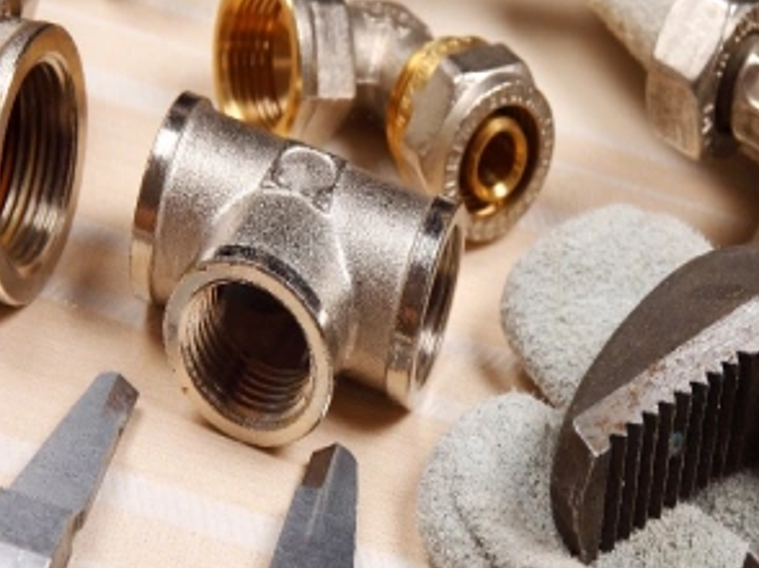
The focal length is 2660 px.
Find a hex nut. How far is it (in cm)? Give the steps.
Pixel: (473, 130)
Opposite edges: (435, 42), (512, 223)
Span in the image = √((512 − 435)² + (223 − 42)²) = 197 px
Physical span ≈ 2.9 cm
Depth = focal length × physical span / span in the image = 2660 × 2.9 / 197 = 39.2 cm
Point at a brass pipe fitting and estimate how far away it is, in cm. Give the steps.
Pixel: (285, 272)
Opposite edges: (145, 171), (427, 373)
Span in the image = √((427 − 145)² + (373 − 171)²) = 347 px
Physical span ≈ 4.7 cm
Depth = focal length × physical span / span in the image = 2660 × 4.7 / 347 = 36.0 cm
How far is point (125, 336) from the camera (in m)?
0.377
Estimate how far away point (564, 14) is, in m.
0.436
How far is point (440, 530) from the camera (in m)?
0.358
